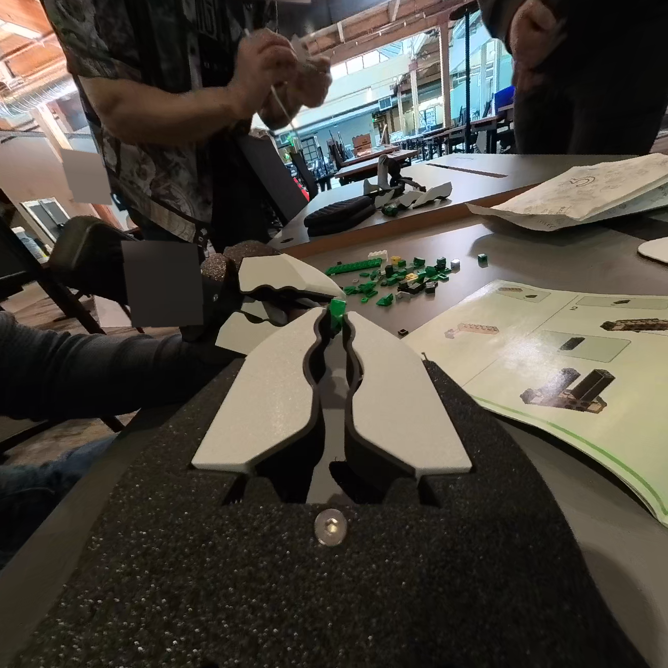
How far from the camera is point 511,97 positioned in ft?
9.91

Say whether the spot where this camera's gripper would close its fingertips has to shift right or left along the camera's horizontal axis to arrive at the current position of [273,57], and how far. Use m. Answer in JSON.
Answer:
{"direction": "left", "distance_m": 0.107}

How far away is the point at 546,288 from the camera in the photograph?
0.943ft

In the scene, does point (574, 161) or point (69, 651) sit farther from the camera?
point (574, 161)

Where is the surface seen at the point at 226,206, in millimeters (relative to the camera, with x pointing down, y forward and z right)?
(-420, 924, -355)

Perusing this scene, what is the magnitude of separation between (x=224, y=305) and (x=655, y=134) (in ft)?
3.83

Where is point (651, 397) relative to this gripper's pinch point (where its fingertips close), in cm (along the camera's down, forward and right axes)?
(4.4, 0.7, 17.0)

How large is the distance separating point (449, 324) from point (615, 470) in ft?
0.56

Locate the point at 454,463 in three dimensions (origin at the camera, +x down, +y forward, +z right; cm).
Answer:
(3.0, 6.4, 2.8)

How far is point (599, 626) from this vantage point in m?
0.04

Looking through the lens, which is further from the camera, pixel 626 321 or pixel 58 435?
pixel 58 435

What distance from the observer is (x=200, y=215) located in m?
0.78

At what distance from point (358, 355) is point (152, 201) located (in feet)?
2.78

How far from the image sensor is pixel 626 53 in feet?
2.11

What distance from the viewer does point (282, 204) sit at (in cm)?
104.1

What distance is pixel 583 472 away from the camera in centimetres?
14.5

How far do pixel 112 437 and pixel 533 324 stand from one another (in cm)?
48.9

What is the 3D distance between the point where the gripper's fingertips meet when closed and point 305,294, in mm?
30

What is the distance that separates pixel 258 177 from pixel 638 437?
3.577 ft

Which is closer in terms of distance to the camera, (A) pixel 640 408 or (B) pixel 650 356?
(A) pixel 640 408

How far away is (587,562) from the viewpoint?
118 mm

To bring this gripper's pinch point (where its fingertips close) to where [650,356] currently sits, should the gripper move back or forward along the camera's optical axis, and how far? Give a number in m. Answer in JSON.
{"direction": "forward", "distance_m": 0.028}

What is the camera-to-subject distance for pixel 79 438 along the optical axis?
4.729ft

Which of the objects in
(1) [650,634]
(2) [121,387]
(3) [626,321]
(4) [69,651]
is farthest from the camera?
(2) [121,387]

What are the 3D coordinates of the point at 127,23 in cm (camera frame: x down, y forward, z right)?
(-53.4, 48.2, -35.5)

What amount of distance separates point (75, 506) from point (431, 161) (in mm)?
1709

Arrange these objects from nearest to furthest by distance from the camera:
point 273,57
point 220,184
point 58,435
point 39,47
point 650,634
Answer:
point 650,634 → point 273,57 → point 220,184 → point 58,435 → point 39,47
